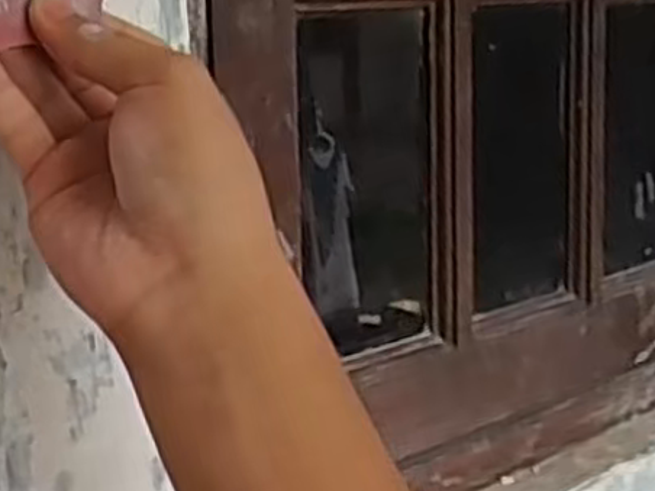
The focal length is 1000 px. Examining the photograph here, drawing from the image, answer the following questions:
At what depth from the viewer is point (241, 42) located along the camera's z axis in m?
0.47

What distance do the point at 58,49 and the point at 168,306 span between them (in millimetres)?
91

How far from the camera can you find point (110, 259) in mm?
281

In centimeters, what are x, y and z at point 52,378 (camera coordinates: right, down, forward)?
(-10.6, 5.2, 38.4)

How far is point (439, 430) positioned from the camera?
0.60 meters

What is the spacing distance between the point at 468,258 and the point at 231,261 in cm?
33.8

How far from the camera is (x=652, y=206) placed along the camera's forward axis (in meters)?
0.76

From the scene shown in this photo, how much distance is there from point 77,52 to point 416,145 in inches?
12.11

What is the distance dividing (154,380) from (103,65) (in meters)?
0.10

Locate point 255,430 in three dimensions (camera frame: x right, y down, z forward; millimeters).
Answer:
(-20, 50, 276)

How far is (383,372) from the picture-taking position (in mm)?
561

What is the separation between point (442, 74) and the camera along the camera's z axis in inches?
22.50

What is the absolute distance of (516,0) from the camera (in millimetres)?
611

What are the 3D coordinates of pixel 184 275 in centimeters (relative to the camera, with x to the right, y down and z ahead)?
(-4.0, 0.8, 27.8)

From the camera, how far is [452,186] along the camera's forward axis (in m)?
0.59

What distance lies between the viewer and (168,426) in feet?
0.93
